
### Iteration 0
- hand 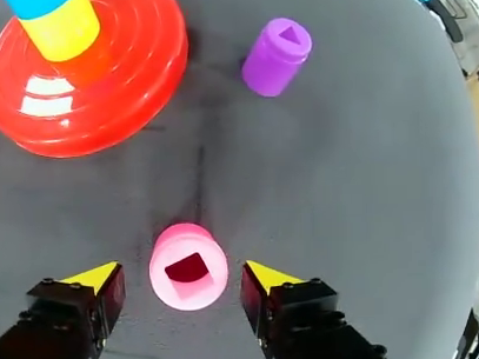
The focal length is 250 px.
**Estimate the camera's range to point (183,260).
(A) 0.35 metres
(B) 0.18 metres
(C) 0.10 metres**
C

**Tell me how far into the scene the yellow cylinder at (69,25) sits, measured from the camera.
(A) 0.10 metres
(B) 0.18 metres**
A


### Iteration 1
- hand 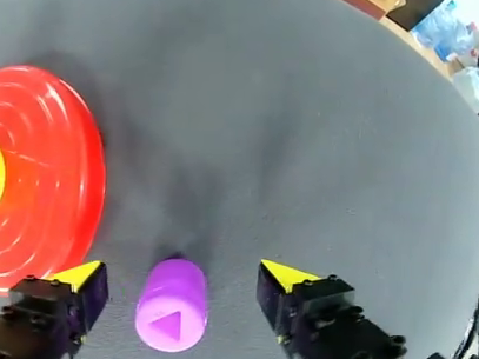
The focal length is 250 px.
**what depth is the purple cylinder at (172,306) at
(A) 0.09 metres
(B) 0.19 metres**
A

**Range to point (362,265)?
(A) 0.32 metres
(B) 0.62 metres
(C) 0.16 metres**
C

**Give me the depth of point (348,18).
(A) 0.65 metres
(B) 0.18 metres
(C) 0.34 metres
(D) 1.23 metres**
B

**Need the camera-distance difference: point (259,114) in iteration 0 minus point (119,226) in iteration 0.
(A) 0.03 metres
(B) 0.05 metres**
A

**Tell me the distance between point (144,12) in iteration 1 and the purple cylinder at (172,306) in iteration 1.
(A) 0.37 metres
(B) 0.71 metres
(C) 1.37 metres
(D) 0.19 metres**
D


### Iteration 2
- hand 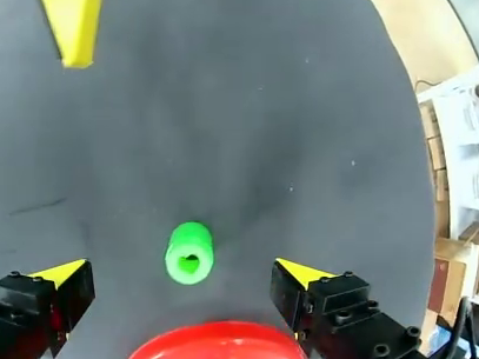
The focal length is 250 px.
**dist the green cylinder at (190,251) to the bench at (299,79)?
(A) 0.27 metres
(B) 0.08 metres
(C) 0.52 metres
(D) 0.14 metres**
D

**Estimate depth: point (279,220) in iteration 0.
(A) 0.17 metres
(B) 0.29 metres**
A

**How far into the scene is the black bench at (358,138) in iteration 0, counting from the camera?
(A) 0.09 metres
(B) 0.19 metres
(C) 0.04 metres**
B

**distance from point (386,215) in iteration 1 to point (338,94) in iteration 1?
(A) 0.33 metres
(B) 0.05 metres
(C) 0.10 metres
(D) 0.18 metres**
C

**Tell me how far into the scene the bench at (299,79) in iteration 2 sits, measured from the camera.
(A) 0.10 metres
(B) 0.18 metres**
B

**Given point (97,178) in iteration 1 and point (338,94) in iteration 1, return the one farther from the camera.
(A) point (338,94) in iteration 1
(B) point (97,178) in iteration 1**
A

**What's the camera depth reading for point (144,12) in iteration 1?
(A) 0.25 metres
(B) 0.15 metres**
B

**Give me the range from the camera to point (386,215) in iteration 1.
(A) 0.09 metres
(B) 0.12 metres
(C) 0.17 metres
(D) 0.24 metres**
C

